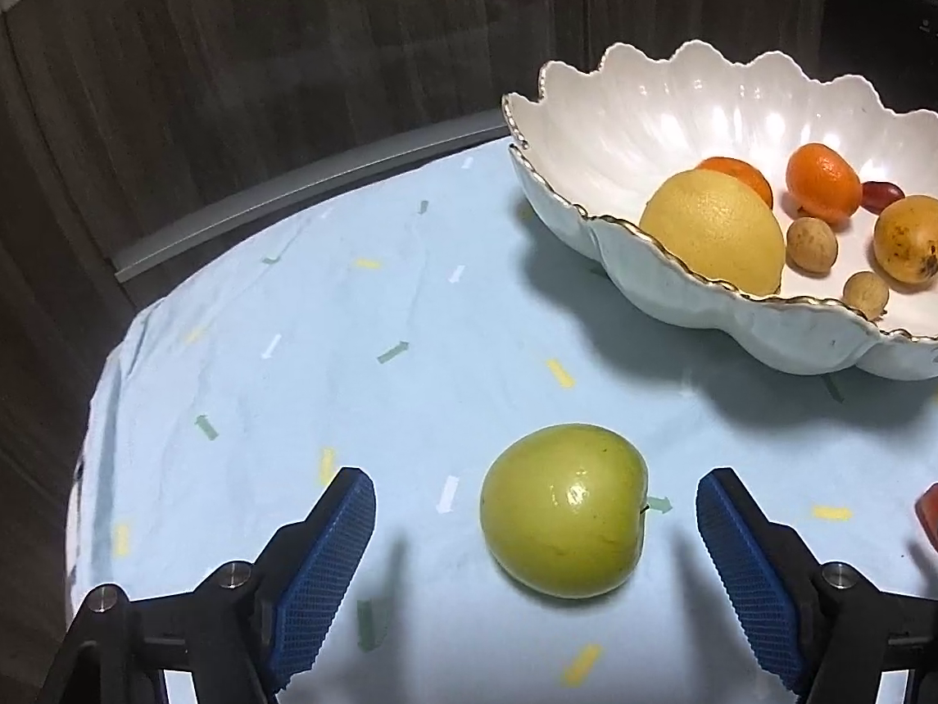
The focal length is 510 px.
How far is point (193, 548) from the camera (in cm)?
14.1
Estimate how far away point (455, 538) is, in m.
0.151
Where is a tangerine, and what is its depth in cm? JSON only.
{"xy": [820, 177], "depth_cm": 22.6}
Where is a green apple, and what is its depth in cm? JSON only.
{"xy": [565, 492], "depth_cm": 11.7}
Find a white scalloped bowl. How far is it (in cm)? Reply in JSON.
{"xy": [602, 137], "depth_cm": 27.8}
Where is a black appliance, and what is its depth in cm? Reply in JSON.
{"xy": [893, 22], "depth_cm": 45.0}
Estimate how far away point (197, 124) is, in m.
0.375
